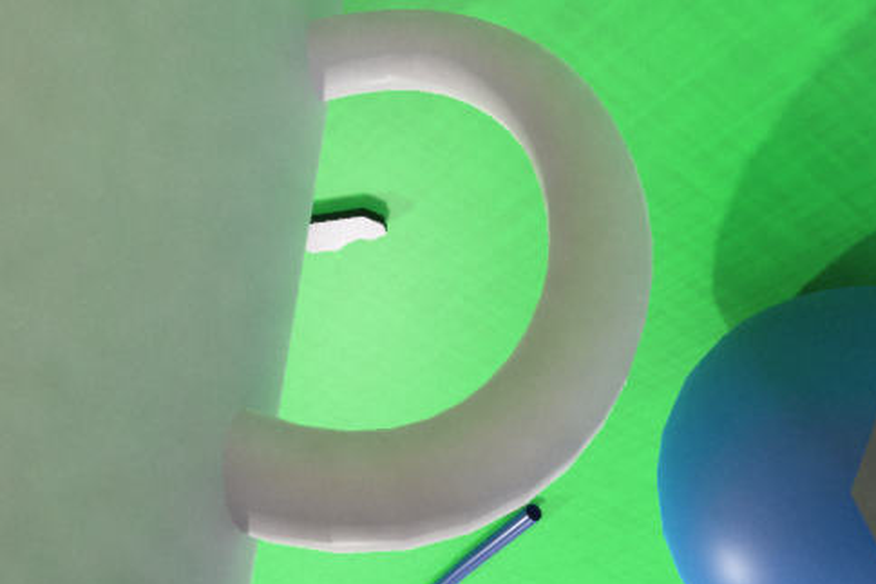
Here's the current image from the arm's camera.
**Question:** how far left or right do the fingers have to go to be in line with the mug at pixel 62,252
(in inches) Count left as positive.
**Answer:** +1.0

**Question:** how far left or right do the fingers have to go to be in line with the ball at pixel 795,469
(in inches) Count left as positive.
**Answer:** -2.2

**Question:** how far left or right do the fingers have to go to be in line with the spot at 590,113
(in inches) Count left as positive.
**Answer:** -0.7

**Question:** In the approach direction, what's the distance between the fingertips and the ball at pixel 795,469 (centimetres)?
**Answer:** 2.5

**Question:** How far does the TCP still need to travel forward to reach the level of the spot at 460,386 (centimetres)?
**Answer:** 8.9

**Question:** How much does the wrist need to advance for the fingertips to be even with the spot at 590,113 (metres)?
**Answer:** 0.011

